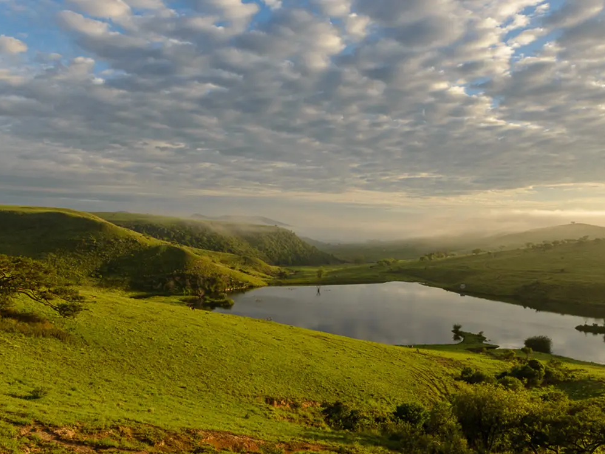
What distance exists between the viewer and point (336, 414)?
3635 cm

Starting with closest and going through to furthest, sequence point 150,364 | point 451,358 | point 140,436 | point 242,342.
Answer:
point 140,436 → point 150,364 → point 242,342 → point 451,358

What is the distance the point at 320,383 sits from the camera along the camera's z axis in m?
44.6

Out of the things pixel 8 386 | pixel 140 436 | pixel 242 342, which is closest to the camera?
pixel 140 436

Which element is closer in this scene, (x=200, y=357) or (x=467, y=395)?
(x=467, y=395)

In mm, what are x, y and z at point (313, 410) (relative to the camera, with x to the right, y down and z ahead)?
(1321, 20431, 37720)

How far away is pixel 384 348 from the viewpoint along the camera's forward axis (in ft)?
220

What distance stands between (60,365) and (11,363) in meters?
3.92

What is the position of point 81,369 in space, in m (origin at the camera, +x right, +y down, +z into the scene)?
(-22.46, 14.54, 35.50)

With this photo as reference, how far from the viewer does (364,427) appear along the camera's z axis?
34962mm

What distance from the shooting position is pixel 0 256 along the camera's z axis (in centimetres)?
4326

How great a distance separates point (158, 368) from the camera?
40283 millimetres

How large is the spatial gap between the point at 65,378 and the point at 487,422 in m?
37.2

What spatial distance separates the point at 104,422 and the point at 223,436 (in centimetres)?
817

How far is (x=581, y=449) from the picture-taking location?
24.3 metres

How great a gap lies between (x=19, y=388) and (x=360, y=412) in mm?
31452

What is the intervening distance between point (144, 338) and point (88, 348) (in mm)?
7562

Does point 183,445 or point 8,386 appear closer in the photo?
point 183,445

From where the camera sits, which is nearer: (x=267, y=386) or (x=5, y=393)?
(x=5, y=393)

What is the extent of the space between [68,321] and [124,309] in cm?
1406

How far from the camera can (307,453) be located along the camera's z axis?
80.9 feet

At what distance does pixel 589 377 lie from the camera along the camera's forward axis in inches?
2172

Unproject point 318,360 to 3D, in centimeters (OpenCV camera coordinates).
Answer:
(262, 2099, 5312)
